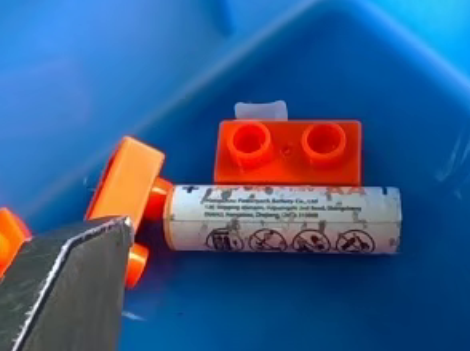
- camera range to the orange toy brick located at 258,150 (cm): 14.0
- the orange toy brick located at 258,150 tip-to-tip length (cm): 3.2
